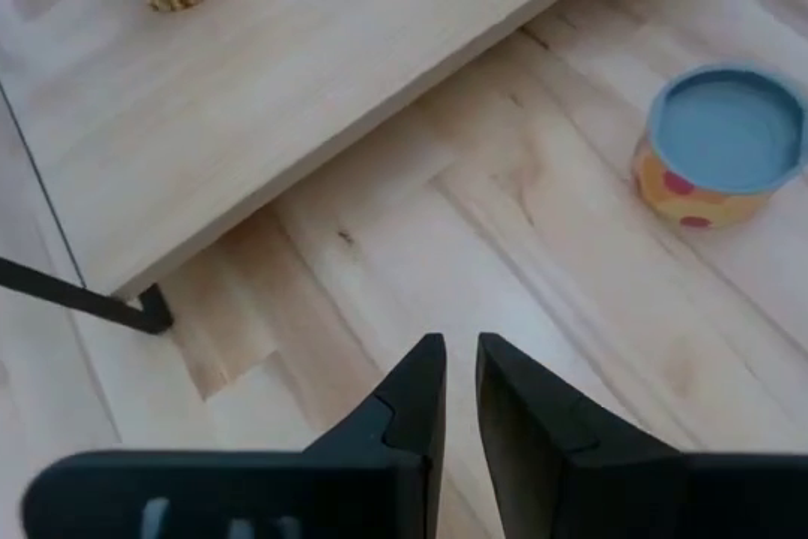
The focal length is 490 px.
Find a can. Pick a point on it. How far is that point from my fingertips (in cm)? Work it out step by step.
Where the fingertips would meet: at (462, 354), depth ~ 10.9 cm
Can: at (727, 144), depth ~ 20.4 cm
Ahead = object depth - fingertip depth = 20.4 - 10.9 = 9.5 cm
Right of the fingertips ~ 12.2 cm
Down from the fingertips ~ -7.2 cm
Total distance = sqrt(ahead**2 + right**2 + down**2) = sqrt(9.5**2 + 12.2**2 + (-7.2)**2) = 17.1 cm
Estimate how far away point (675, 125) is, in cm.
20.9
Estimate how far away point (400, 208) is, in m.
0.251
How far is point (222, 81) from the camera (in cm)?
24.3
